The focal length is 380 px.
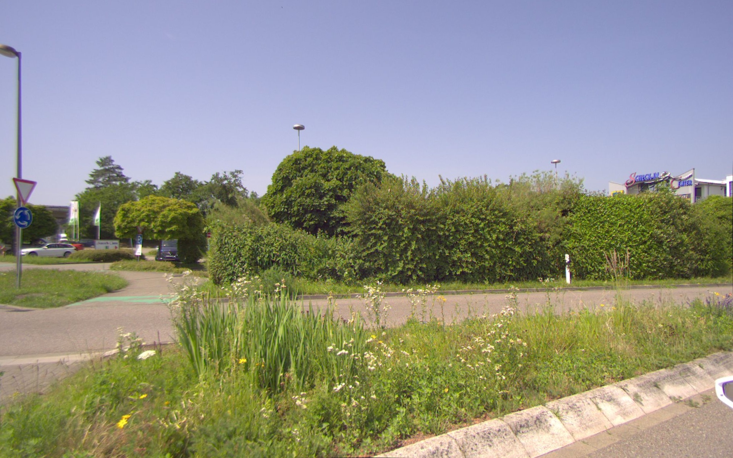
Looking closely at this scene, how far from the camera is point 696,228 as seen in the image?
1644 cm

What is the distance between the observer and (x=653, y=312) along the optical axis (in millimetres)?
6025

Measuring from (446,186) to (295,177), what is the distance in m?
5.78

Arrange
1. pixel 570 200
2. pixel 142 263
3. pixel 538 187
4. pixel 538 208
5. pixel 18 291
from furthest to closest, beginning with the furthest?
pixel 142 263 → pixel 538 187 → pixel 570 200 → pixel 538 208 → pixel 18 291

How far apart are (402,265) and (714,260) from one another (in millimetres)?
15479

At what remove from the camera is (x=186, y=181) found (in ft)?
262

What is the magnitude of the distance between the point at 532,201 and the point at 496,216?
12.7 ft

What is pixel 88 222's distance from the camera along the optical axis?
71.2 m

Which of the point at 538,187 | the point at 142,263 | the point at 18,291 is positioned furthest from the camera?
the point at 142,263

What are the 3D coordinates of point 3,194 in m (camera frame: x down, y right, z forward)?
(-3.40, -35.05, 35.97)

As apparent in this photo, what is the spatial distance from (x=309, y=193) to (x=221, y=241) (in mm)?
3602

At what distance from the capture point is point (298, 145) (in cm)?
1531

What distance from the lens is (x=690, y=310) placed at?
243 inches

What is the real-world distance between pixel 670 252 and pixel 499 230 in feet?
29.5

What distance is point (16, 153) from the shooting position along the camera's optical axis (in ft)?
46.5

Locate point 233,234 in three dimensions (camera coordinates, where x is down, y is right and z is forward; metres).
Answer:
(0.10, -4.30, 11.85)

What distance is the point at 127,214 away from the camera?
22053 mm

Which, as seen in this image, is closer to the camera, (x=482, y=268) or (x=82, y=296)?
(x=82, y=296)

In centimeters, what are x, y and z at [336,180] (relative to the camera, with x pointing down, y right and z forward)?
(-187, -126, 1430)

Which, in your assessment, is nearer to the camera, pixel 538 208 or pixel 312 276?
pixel 312 276

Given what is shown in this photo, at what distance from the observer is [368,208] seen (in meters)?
12.2

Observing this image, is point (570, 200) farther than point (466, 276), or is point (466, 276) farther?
point (570, 200)

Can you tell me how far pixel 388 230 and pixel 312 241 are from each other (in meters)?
2.52
